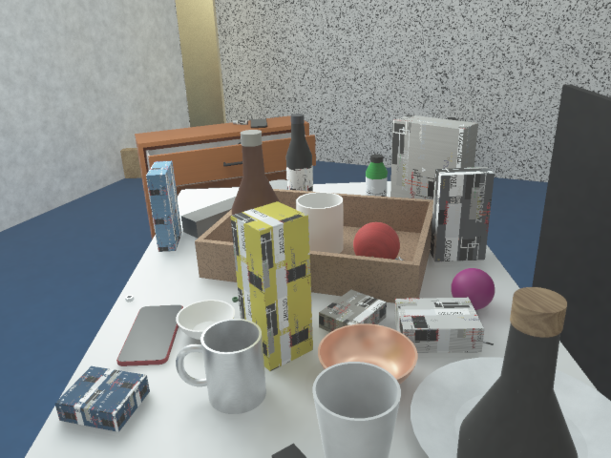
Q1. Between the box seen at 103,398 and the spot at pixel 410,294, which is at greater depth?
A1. the spot at pixel 410,294

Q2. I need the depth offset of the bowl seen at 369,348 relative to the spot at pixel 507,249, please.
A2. -2.022 m

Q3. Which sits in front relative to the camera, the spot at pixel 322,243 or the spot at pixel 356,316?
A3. the spot at pixel 356,316

